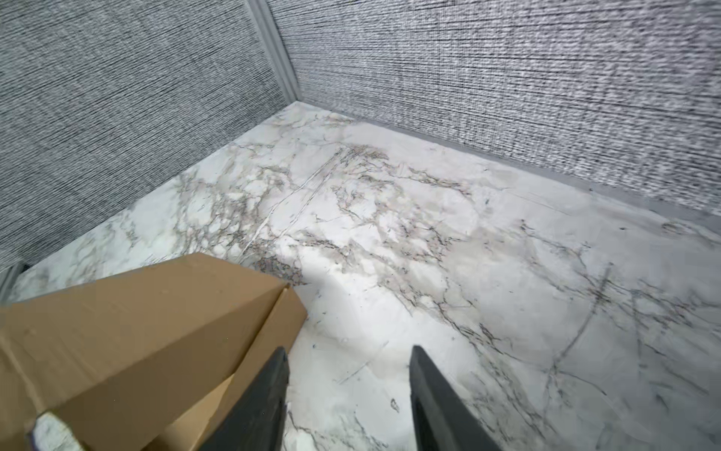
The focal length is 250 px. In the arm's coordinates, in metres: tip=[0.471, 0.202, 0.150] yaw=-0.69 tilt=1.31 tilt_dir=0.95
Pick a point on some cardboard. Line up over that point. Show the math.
Cardboard: pixel (118, 350)
Spot straight below the gripper: (400, 437)
Offset right in the image ≈ -0.136 m
Offset up in the image ≈ 0.020 m
Image right, in the arm's axes = (cos(yaw), sin(yaw)) = (cos(-0.69), sin(-0.69)) = (0.771, -0.637)
Image up, in the arm's axes = (-sin(yaw), cos(yaw)) = (0.637, 0.771)
Move = offset right × image right + offset up × image up = -0.136 × (0.771, -0.637) + 0.020 × (0.637, 0.771) = (-0.092, 0.102) m
New position = tip + move = (0.471, 0.202) + (-0.092, 0.102) = (0.379, 0.304) m
Length of the move = √((-0.092)² + 0.102²) = 0.137 m
Lined up to begin with (within 0.02 m)? 0.137 ≥ 0.02, so no
